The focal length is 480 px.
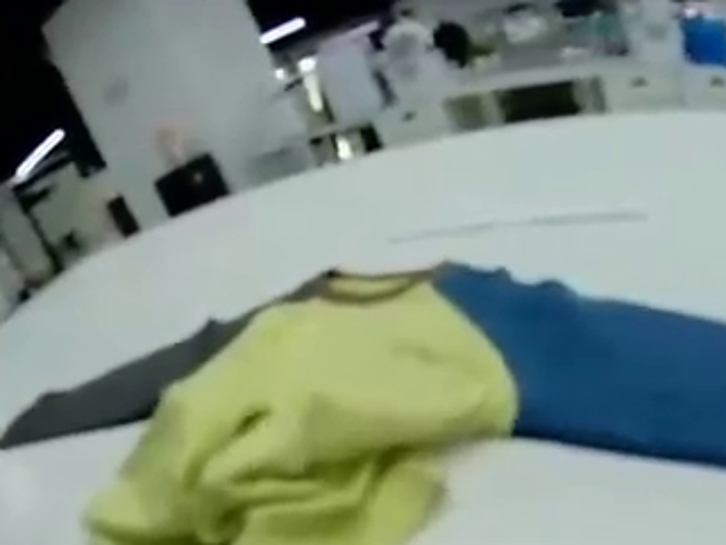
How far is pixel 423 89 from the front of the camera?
2.44 m

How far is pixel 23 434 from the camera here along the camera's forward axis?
44.1 centimetres

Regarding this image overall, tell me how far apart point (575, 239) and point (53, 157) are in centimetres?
554.1

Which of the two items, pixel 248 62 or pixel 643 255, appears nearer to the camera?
pixel 643 255

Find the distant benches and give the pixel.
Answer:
(586, 62)

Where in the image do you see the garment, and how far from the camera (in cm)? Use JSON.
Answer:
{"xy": [311, 437], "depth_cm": 22.3}

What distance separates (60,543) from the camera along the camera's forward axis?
0.25 meters

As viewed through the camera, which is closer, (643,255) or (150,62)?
(643,255)

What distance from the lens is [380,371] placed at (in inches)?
12.58

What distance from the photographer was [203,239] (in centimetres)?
100.1

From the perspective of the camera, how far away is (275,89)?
330.4 cm

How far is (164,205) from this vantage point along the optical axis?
9.220 ft

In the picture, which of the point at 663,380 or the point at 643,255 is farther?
the point at 643,255

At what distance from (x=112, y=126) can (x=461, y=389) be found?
3.42 metres

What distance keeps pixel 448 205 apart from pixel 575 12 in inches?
245.95

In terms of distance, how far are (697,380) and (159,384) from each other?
44.2cm

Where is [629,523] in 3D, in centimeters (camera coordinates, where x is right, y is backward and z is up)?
(12.1, -16.3, -10.0)

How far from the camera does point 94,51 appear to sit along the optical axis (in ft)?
8.92

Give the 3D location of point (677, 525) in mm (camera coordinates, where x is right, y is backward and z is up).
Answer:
(141, -152, -97)
